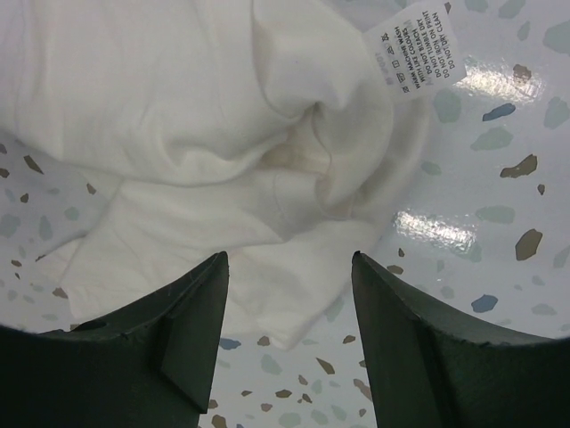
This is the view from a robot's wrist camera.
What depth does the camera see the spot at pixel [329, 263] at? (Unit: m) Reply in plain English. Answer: The depth of the spot at pixel [329, 263] is 0.236 m.
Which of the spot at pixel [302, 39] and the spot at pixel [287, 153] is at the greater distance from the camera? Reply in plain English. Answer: Ranking the spot at pixel [302, 39] and the spot at pixel [287, 153] by depth, the farther comes out as the spot at pixel [287, 153].
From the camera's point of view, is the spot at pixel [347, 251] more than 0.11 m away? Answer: Yes.
